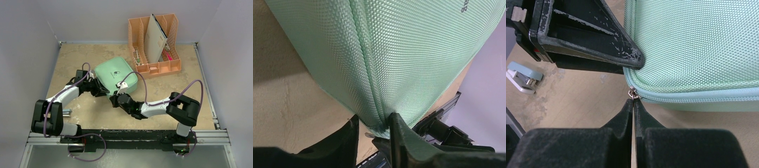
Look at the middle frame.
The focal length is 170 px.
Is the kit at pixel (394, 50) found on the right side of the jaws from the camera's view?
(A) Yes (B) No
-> A
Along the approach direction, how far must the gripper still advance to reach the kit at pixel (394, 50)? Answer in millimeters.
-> 6mm
